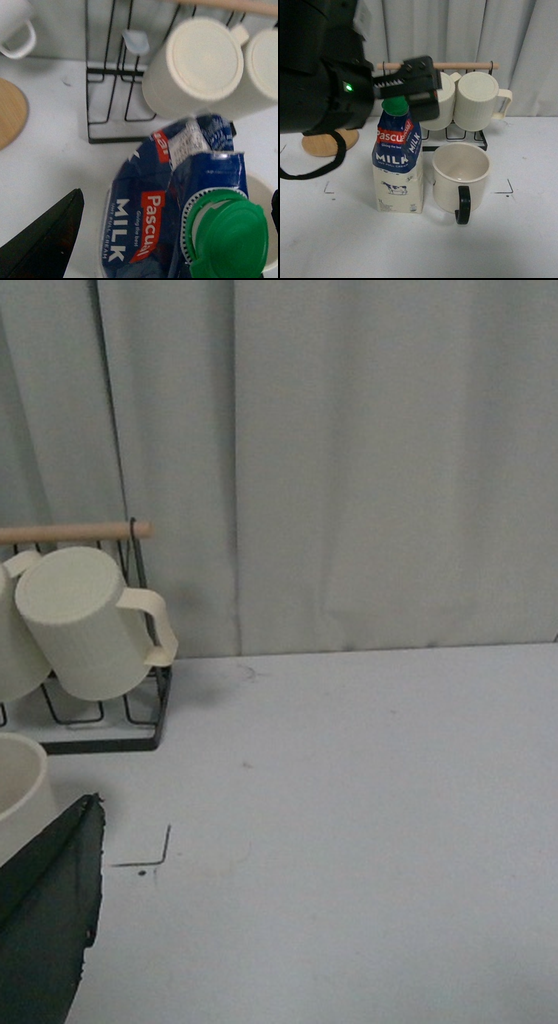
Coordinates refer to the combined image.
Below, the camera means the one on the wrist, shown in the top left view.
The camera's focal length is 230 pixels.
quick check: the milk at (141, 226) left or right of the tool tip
left
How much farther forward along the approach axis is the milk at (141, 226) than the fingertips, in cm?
1.8 cm
